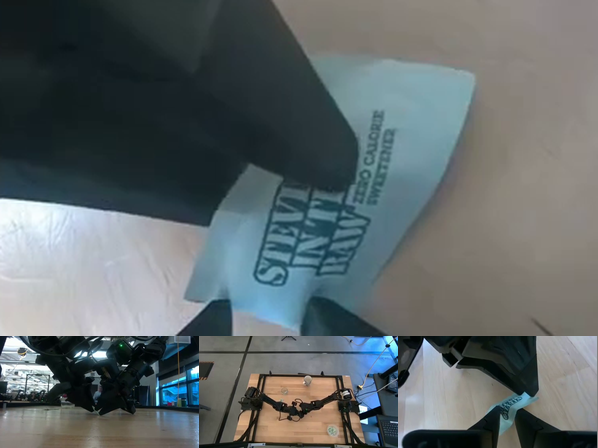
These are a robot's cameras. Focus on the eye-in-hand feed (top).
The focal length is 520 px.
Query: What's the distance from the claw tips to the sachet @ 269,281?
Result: 1.4 cm
